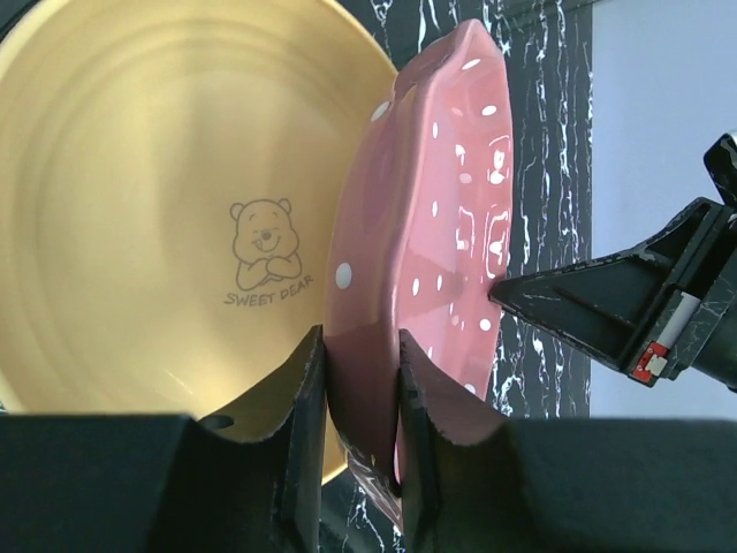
Query: Estimate the camera's range to the surface at [199, 316]. Answer in metres. Just the number.
Result: 0.163
Query: Say the depth of the surface at [247, 265]. Answer in metres. Just the number.
Result: 0.179
Query: Distance from camera: which is greater, the surface at [716, 22] or the surface at [145, 164]?
Result: surface at [716, 22]
